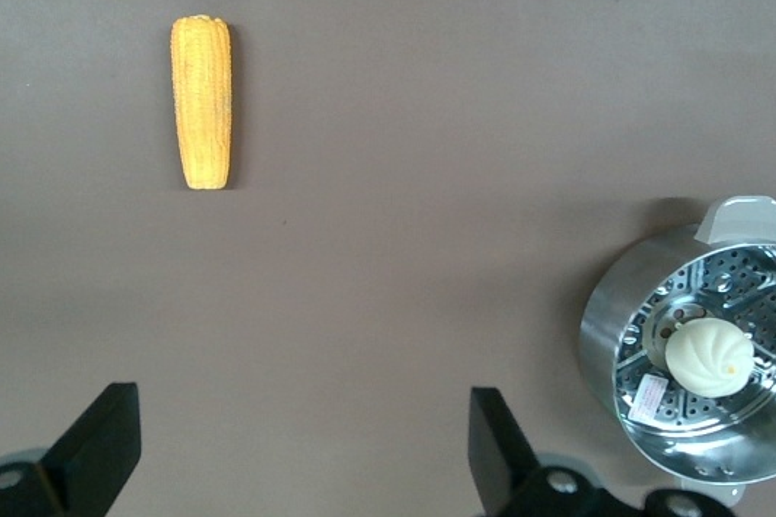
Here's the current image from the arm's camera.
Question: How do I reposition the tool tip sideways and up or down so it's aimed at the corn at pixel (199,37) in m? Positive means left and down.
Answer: (0.112, -0.158)

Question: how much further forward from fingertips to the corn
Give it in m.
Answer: 0.341

